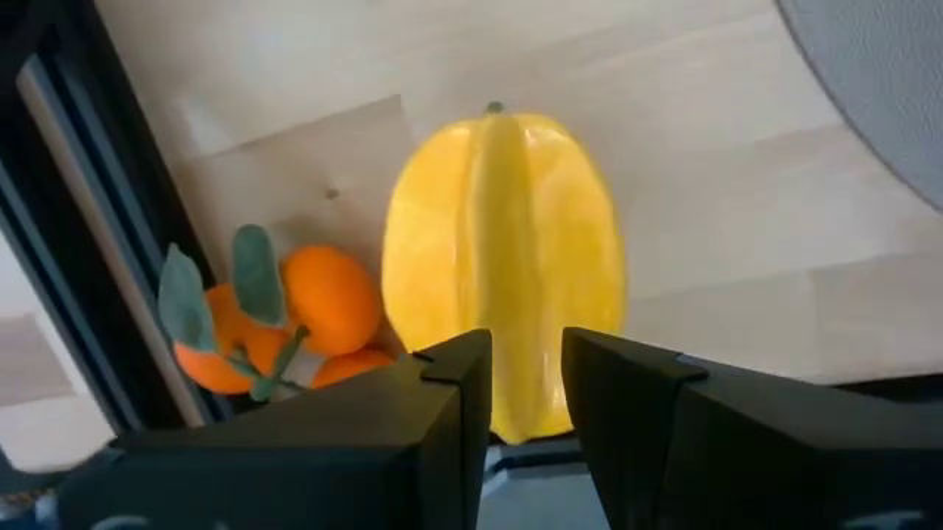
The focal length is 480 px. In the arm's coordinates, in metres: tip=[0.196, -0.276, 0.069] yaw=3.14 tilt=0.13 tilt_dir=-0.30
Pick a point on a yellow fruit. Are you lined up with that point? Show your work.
Yellow fruit: pixel (506, 259)
Going straight down, the gripper lands at: (521, 329)
Offset right in the image ≈ -0.005 m
Offset up in the image ≈ 0.016 m
Image right, in the arm's axes = (cos(yaw), sin(yaw)) = (cos(3.14), sin(3.14)) = (-1.000, 0.002)
Image up, in the arm's axes = (-sin(yaw), cos(yaw)) = (-0.002, -1.000)
Move = offset right * image right + offset up * image up = -0.005 * (-1.000, 0.002) + 0.016 * (-0.002, -1.000) = (0.005, -0.016) m
New position = tip + move = (0.196, -0.276) + (0.005, -0.016) = (0.201, -0.292) m
Distance to move = sqrt(0.005^2 + (-0.016)^2) = 0.017 m
Lined up (within 0.02 m)? 0.017 < 0.02, so yes
